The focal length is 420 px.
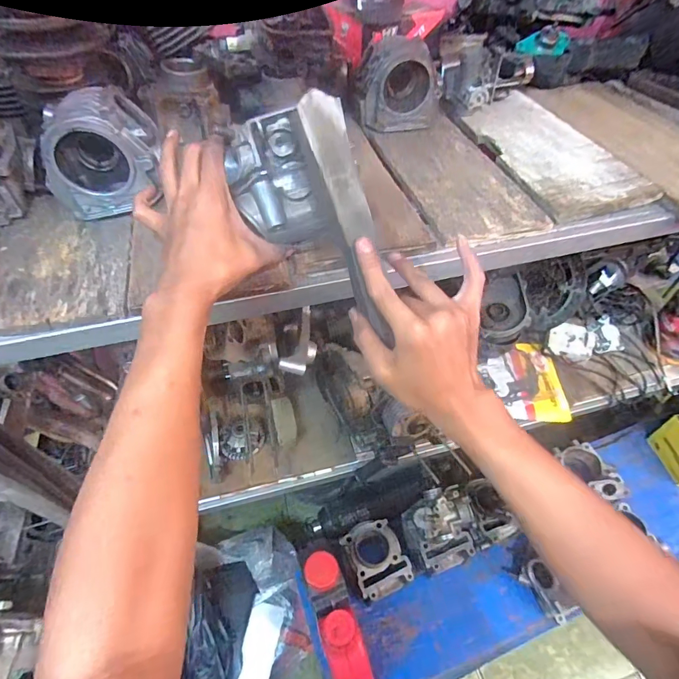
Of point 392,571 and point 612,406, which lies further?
point 612,406

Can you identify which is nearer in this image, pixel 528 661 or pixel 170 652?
pixel 170 652

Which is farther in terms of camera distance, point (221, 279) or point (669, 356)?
point (669, 356)

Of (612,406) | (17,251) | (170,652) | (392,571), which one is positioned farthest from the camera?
(612,406)

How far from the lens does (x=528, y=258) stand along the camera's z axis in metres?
0.53

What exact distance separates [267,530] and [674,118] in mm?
1237

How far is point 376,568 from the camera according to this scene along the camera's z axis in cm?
76.3

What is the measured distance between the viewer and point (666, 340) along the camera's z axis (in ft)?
3.48

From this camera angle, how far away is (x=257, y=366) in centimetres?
88.4

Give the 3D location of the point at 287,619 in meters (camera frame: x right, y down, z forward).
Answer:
(-0.126, 0.680, 1.018)

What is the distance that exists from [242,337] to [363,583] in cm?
52.0

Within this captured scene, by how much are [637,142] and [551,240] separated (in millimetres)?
279

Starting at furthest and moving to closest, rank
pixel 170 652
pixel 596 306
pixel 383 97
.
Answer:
pixel 596 306, pixel 383 97, pixel 170 652

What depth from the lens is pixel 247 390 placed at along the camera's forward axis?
0.92 metres

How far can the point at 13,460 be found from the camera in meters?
0.62

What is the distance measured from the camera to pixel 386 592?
753 mm

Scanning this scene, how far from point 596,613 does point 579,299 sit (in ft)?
2.90

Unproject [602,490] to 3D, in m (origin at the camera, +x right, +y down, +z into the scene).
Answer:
(0.510, 0.292, 0.813)

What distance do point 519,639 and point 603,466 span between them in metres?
0.38

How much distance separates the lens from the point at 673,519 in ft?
3.00

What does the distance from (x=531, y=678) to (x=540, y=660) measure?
49 millimetres

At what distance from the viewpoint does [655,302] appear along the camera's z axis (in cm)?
126.1

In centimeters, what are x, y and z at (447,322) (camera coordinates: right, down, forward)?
(8.4, -1.3, 32.7)
